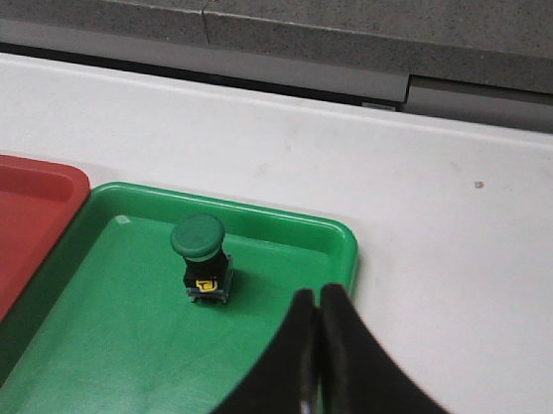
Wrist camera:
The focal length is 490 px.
### 0.9 inches wide hole, the green button at (197, 236) pass or not
no

### The green button at (197, 236) — depth? I need it in inches. Roughly is fine. Tell me briefly.
Depth: 14 inches.

